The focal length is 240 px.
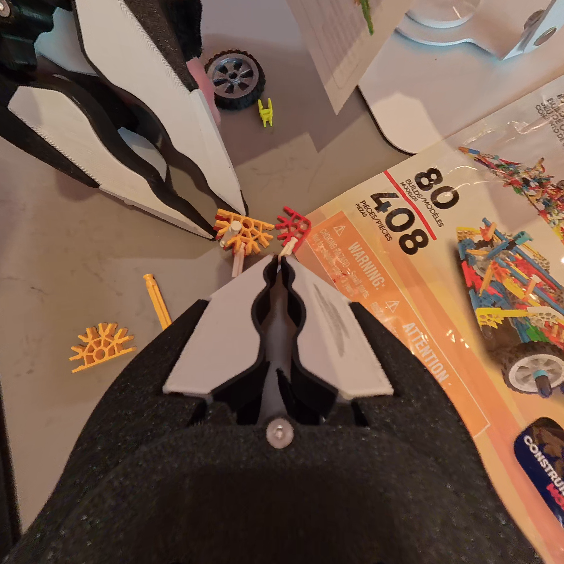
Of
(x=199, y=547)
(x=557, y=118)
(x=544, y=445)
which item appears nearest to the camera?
(x=199, y=547)

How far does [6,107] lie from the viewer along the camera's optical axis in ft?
0.335

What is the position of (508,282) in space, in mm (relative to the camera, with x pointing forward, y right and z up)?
(149, 143, 0)

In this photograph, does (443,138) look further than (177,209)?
Yes

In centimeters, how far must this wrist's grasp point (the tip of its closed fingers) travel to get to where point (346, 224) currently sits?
4.7

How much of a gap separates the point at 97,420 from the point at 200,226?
0.114m

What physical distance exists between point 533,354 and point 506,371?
0.070ft

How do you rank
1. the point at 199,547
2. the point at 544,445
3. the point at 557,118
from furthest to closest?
the point at 557,118, the point at 544,445, the point at 199,547

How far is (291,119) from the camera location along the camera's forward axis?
0.177m

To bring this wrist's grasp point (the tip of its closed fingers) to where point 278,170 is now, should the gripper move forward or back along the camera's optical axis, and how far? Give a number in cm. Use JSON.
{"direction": "forward", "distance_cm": 1.9}

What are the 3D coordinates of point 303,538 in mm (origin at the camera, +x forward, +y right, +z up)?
(38, 3, -41)

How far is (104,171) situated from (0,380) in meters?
0.152

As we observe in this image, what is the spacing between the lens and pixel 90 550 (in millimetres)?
37

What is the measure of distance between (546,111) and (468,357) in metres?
0.188

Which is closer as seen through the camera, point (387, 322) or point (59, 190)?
point (387, 322)

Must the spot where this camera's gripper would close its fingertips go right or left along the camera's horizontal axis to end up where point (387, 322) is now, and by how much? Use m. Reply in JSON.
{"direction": "right", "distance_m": 0.062}

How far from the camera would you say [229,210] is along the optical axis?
0.164 meters

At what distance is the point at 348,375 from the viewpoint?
0.068 meters

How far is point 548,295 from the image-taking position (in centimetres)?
14.7

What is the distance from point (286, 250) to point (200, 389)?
0.105m

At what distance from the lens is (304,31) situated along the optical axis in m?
0.134

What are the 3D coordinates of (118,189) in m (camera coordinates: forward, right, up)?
(0.127, -0.088, 0.050)

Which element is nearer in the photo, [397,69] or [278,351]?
[278,351]

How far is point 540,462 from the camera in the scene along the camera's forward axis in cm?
12.7

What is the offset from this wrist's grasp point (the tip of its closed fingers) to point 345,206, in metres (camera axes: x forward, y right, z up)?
(0.005, 0.042, 0.035)

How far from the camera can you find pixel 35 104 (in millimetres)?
102

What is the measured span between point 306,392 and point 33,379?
184mm
